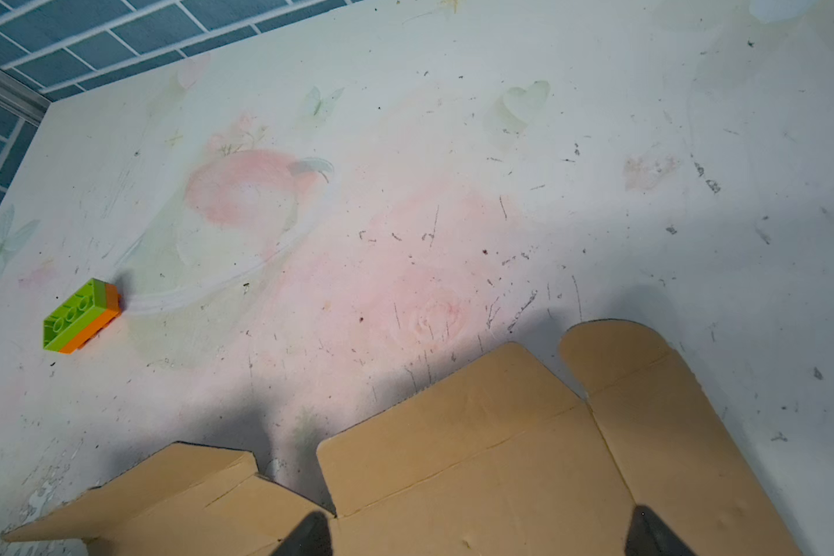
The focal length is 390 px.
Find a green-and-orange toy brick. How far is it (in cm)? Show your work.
Position in the image: (88, 311)
Edges: (65, 301), (94, 334)
Apparent size = sqrt((94 - 65)^2 + (334 - 301)^2) = 44 px
True size: about 4.2 cm
Depth = focal length * true size / apparent size = 390 * 4.2 / 44 = 37.2 cm
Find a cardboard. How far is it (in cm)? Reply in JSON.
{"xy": [487, 485], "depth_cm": 20.9}
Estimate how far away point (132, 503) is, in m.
0.25
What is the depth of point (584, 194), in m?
0.24
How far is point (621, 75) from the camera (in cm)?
26.1
